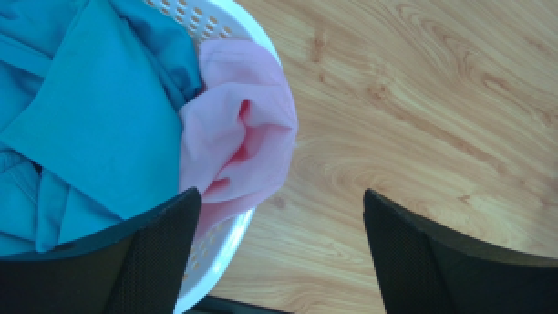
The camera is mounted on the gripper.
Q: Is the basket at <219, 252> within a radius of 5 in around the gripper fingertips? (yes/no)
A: yes
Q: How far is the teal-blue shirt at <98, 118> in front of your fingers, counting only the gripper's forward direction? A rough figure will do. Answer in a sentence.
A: Ignoring sideways offset, the teal-blue shirt at <98, 118> is ahead of the fingertips along the tool axis by 2 in.
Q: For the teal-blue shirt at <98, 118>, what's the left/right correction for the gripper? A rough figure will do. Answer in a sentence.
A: Seen from the wrist camera, the teal-blue shirt at <98, 118> is offset from the fingertips by 5 in left.
